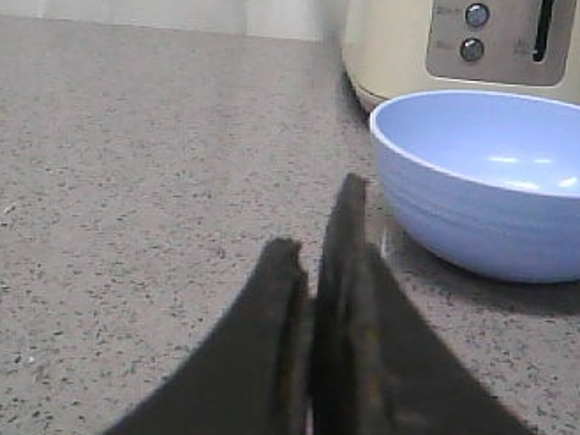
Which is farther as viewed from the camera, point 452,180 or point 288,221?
point 288,221

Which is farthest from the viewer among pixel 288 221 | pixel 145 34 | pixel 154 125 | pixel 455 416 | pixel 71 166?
pixel 145 34

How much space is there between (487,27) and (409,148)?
12.0 cm

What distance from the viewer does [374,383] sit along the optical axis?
8.0 cm

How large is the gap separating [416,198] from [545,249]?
0.170 ft

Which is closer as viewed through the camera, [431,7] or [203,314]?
[203,314]

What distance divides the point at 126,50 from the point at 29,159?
9.58 inches

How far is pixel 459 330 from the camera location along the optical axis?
1.094 feet

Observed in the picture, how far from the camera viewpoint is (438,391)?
7.8 cm

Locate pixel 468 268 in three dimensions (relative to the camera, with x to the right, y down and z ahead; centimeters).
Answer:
(7.2, 2.1, 35.6)

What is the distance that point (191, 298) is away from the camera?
13.35 inches

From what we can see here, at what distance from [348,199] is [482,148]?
0.300m

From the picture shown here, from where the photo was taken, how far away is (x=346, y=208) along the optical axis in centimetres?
13.5

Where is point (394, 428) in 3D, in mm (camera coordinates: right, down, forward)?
(8, 17, 72)

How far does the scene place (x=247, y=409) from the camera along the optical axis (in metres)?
0.074

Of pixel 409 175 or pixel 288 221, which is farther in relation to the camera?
pixel 288 221

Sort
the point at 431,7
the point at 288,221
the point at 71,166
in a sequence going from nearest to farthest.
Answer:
1. the point at 288,221
2. the point at 71,166
3. the point at 431,7

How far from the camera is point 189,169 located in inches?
18.07

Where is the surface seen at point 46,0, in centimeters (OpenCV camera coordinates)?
(-20.8, -18.6, 74.0)

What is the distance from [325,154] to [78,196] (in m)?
0.145

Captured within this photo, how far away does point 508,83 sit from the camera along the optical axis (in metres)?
0.499

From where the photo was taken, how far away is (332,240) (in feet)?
0.383
